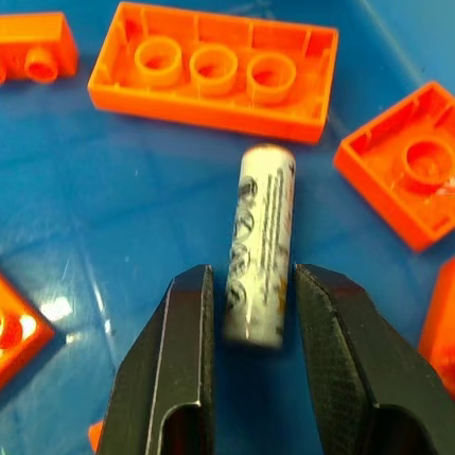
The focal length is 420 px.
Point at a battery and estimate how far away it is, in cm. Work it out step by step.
Position in the image: (260, 242)
Opposite edges: (231, 243), (290, 248)
Size in pixels = sqrt((290 - 231)**2 + (248 - 243)**2) = 59 px
Physical size ~ 1.5 cm
Distance from the camera = focal length * physical size / size in pixels = 420 * 1.5 / 59 = 10.7 cm
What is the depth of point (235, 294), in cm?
9.8
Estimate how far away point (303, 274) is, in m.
0.093
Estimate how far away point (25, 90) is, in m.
0.130
